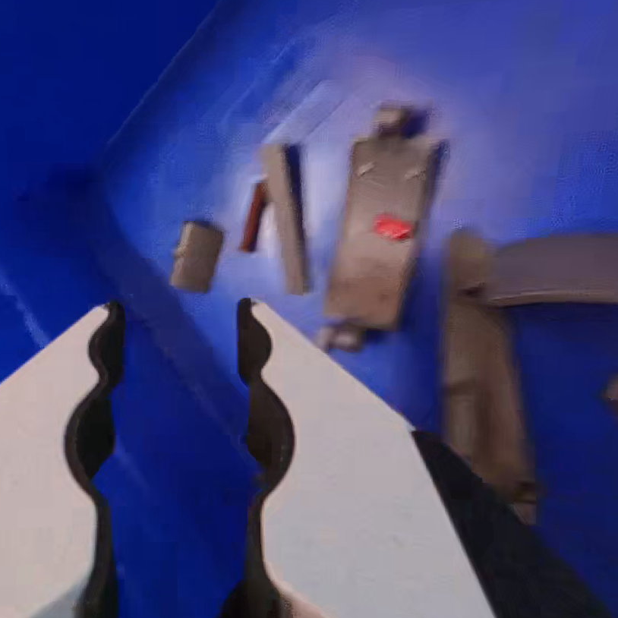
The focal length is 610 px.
Out of the surface at (70, 38) and the surface at (412, 369), the one further from the camera is the surface at (412, 369).
The camera depth at the grey plate at (381, 227) is 7.6 inches.
The surface at (121, 77) sits 7.9 inches from the camera.
The camera depth at the surface at (212, 109) is 8.3 inches.
Measured point to point, the grey plate at (381, 227) and the surface at (212, 109) are 2.8 inches apart.
From the lens, the surface at (422, 337) is about 7.9 inches away.
From the viewpoint of this photo, the surface at (218, 544) is 7.6 inches away.
